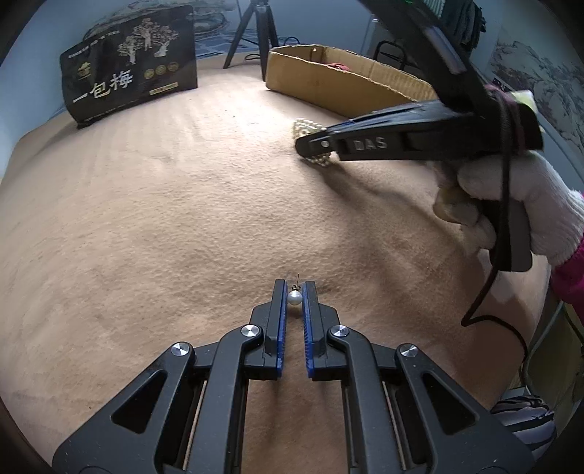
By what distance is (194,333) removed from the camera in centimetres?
10.5

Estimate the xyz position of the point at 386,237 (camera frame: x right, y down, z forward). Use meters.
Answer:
(0.069, 0.005, 0.157)

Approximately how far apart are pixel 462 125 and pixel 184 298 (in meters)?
0.165

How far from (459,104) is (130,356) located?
217 millimetres

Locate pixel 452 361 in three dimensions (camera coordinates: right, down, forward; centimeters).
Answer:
(11.0, 9.1, 10.6)

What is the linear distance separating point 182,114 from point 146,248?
18.6cm

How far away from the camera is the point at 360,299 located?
12.8 centimetres

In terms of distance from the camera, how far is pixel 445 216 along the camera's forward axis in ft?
0.424

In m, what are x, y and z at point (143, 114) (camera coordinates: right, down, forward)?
(-0.203, -0.158, 0.226)

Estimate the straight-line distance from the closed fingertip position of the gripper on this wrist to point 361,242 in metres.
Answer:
0.058

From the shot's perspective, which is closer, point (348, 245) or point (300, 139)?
point (348, 245)

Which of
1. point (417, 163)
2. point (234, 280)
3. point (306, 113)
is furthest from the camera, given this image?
point (306, 113)

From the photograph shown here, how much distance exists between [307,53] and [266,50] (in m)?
0.072

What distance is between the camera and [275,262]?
0.444ft

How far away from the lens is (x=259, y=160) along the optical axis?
18.4cm

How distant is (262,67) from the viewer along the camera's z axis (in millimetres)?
313

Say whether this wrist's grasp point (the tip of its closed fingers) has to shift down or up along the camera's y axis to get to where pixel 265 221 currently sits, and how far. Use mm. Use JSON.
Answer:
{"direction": "up", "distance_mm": 40}

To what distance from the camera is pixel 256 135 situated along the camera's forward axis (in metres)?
0.207

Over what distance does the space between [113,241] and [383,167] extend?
244 mm

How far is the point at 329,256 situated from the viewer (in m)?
0.142

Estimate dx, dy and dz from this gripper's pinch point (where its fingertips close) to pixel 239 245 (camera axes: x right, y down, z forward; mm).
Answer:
(-33, -25, 8)

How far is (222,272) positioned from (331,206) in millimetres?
91

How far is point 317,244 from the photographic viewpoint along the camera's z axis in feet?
0.479

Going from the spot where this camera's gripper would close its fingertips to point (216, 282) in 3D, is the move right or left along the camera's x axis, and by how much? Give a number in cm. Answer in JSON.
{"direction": "left", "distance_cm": 4.4}

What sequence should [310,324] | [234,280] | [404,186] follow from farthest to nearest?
[404,186] → [234,280] → [310,324]

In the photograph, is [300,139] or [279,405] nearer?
[279,405]

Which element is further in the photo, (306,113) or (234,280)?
(306,113)
